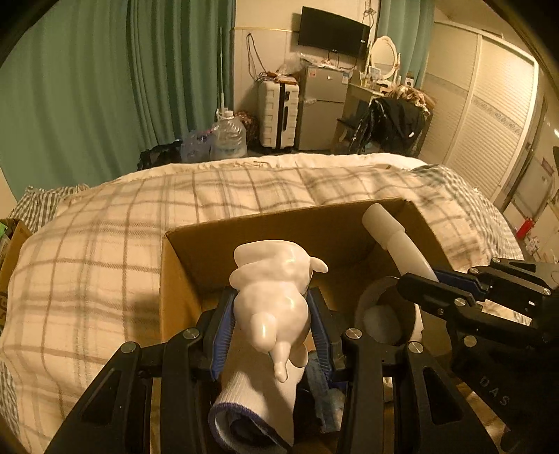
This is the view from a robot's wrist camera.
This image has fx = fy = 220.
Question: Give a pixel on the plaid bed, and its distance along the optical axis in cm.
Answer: (105, 227), 20.0 cm

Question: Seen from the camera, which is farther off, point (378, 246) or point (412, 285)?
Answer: Point (378, 246)

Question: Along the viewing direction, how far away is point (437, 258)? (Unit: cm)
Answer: About 14.7 cm

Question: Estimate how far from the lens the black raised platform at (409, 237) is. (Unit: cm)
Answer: I don't see the black raised platform anywhere in the frame.

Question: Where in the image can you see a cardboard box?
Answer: (182, 279)

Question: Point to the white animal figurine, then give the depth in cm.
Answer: (273, 297), 9.6 cm

